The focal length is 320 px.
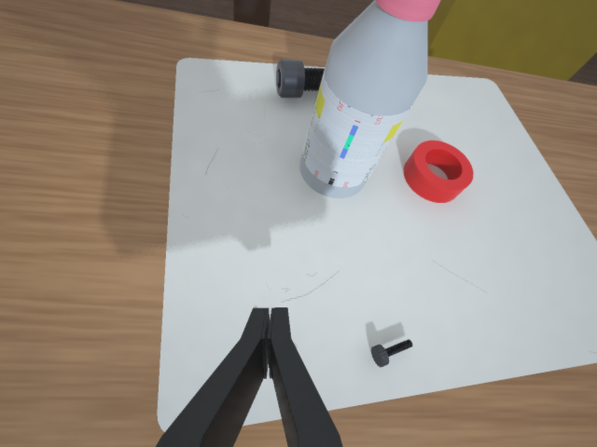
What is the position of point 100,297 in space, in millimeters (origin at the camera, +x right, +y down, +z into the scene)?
(-115, 43, 185)

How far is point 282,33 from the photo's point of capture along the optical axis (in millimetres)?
346

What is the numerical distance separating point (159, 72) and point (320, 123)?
0.176 meters

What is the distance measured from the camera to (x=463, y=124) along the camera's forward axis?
12.61 inches

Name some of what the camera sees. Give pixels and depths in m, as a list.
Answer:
- bolt (390, 351): 0.190 m
- bottle (366, 94): 0.166 m

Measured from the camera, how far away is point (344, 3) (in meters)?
1.799

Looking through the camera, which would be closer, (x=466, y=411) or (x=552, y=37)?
(x=466, y=411)

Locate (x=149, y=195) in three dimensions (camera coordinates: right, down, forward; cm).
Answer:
(-10.4, -2.0, 22.3)

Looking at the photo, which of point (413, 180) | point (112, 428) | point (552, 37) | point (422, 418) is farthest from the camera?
point (552, 37)

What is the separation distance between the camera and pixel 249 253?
0.698ft

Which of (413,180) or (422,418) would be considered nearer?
(422,418)

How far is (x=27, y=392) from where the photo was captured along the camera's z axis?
15.8 cm

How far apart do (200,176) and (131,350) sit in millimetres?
122

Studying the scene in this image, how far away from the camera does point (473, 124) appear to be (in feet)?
1.061

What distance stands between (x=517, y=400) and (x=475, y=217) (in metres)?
0.133

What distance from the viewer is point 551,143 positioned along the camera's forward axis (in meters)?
0.333

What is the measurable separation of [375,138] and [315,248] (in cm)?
8.3

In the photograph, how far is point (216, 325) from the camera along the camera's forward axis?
187 mm
